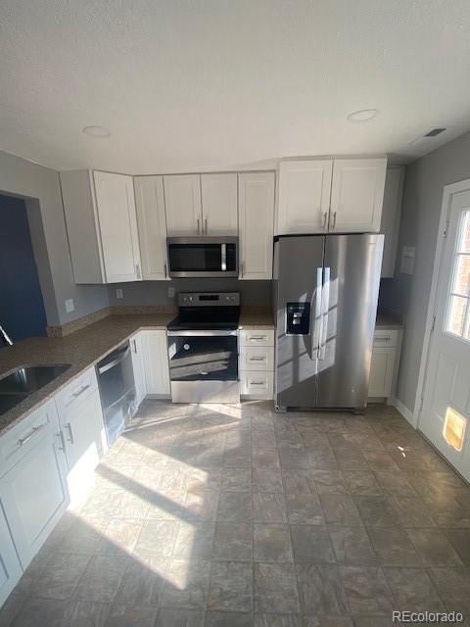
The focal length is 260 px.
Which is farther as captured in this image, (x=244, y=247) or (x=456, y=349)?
(x=244, y=247)

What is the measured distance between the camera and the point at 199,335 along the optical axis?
2.71 meters

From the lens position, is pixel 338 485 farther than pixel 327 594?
Yes

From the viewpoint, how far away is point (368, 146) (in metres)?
2.13

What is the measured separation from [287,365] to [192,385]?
1060mm

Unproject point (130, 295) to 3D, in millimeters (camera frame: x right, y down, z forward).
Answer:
(-1322, -230, 3322)

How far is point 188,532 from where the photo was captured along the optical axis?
160cm

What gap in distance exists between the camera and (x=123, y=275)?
2.82m

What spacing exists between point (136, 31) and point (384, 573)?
267 cm

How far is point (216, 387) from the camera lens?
2889 millimetres

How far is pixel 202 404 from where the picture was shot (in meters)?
2.95

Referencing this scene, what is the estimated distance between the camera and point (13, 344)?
2324 millimetres

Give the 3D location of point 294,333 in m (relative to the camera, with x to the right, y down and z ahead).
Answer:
(0.57, 0.19, 2.52)

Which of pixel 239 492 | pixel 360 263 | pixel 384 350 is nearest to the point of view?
pixel 239 492

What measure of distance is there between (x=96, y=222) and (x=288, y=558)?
298 centimetres

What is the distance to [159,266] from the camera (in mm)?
2938

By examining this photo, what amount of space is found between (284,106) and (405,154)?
151 cm

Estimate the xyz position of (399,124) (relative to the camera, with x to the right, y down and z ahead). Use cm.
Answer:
(109, -125, 174)

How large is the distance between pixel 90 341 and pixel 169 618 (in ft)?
6.34

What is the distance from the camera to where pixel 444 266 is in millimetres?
2127

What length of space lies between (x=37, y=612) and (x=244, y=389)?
2.06 meters

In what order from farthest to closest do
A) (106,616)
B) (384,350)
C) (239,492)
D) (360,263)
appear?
(384,350) > (360,263) > (239,492) > (106,616)
